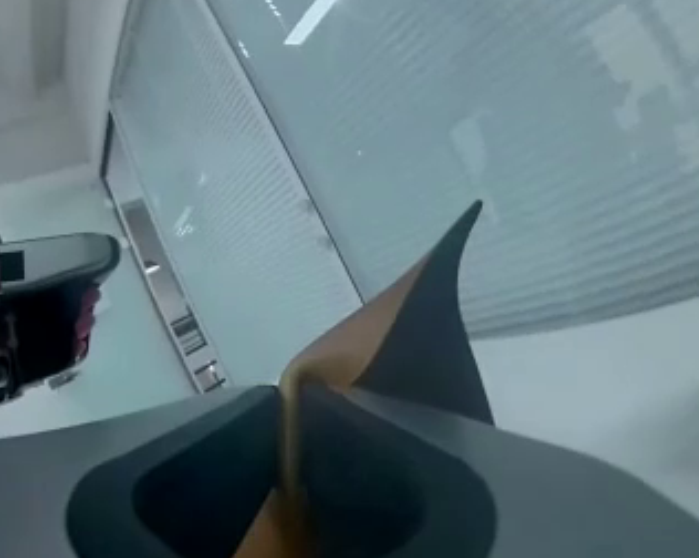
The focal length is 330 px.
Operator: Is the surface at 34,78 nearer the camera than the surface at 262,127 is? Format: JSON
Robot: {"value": false}
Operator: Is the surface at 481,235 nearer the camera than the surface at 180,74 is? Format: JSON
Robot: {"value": true}
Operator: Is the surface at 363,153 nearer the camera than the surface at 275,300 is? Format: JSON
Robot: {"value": true}
